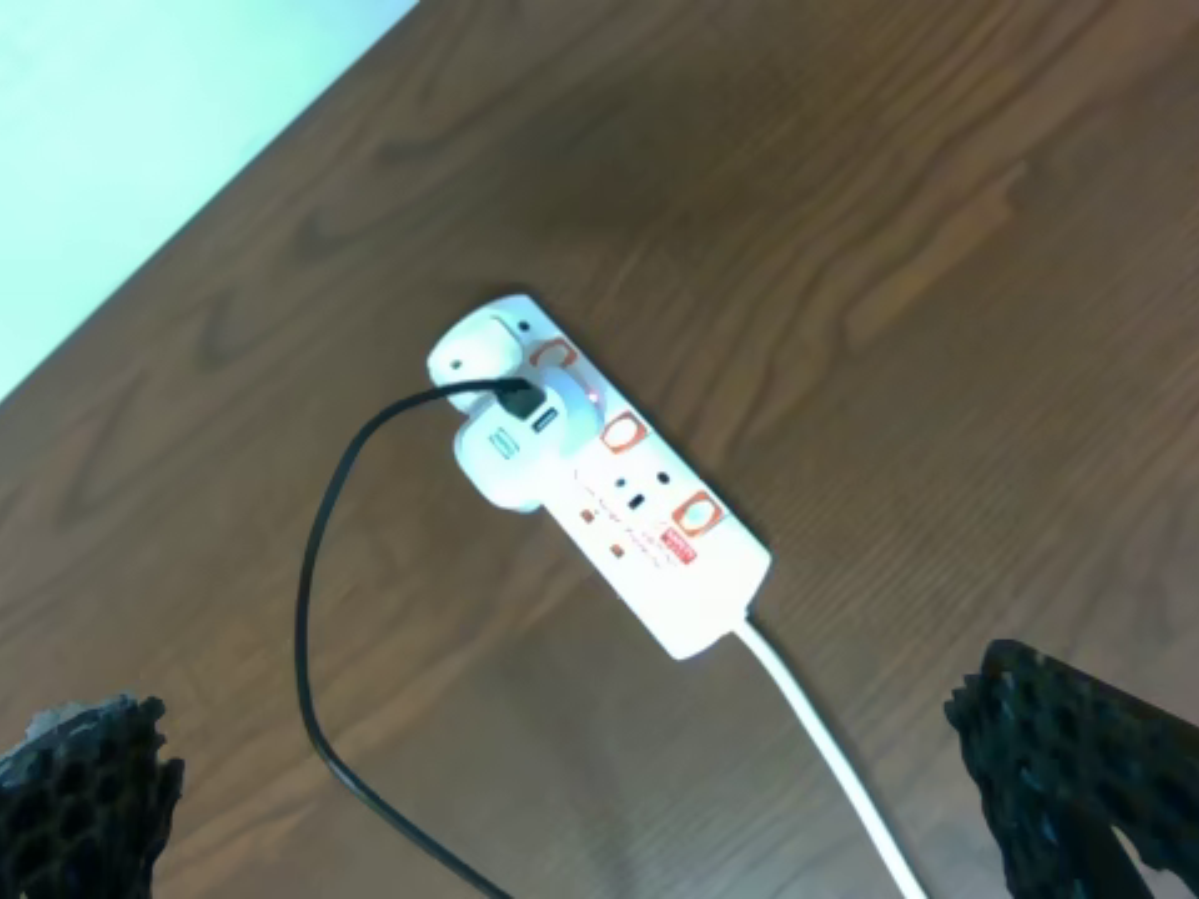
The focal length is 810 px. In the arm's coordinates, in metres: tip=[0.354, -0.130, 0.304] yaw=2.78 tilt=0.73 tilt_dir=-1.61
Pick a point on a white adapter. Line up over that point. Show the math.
White adapter: at (565, 450)
Where the gripper would land: (715, 681)
Error right in the picture ≈ -0.059 m
Error up in the picture ≈ 0.104 m
Picture right, in the arm's axes = (cos(yaw), sin(yaw)) = (cos(2.78), sin(2.78)) = (-0.935, 0.354)
Picture up, in the arm's axes = (-sin(yaw), cos(yaw)) = (-0.354, -0.935)
Move = error right · picture right + error up · picture up = -0.059 · (-0.935, 0.354) + 0.104 · (-0.354, -0.935) = (0.018, -0.118) m
New position = tip + move = (0.354, -0.130) + (0.018, -0.118) = (0.372, -0.248) m
Length of the move = √(0.018² + (-0.118)²) = 0.119 m
Already lined up (within 0.02 m)? 0.119 ≥ 0.02, so no
